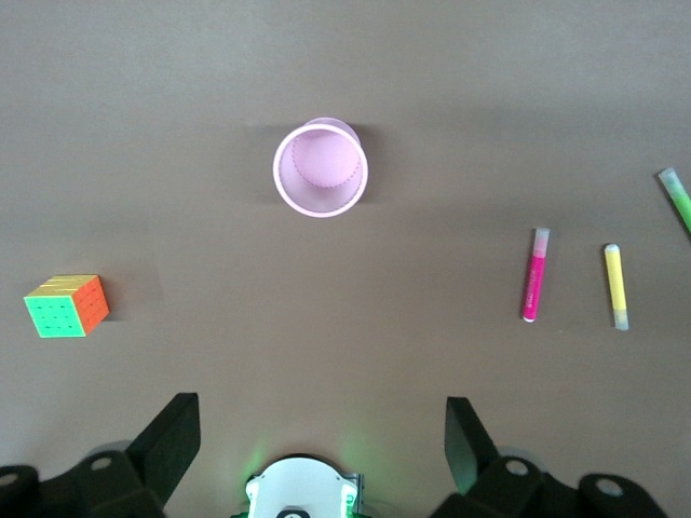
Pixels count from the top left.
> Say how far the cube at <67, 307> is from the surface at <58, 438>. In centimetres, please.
32 cm.
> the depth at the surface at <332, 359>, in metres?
0.61 m.
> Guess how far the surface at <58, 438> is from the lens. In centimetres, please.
68 cm.
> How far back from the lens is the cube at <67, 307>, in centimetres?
51 cm.
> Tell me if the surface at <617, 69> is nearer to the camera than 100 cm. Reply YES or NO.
YES.
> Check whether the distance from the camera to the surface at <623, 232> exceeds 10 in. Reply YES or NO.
YES.
